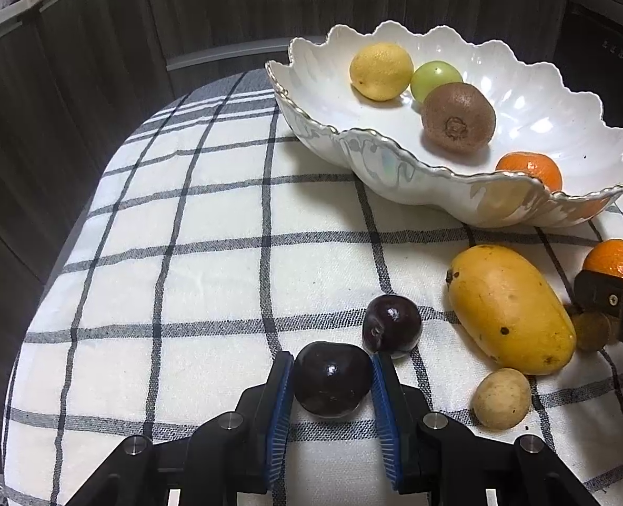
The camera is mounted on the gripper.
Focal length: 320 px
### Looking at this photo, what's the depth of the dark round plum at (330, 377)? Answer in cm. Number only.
10

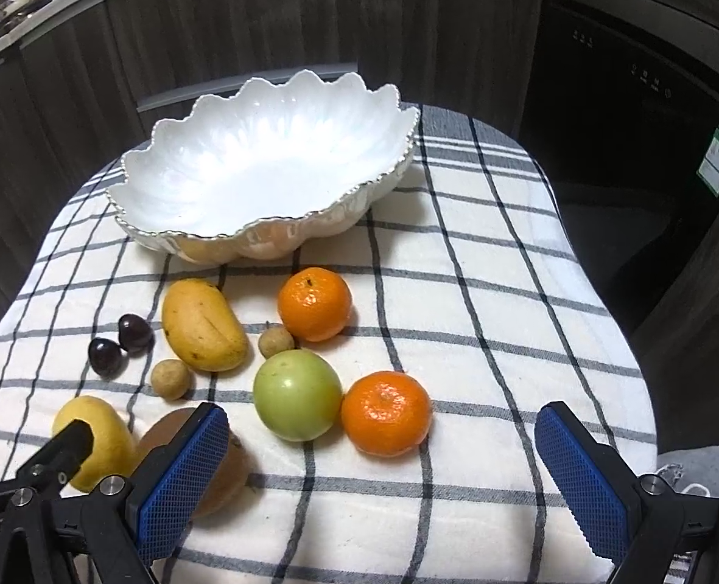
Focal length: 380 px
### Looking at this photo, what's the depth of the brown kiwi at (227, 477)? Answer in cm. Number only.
15

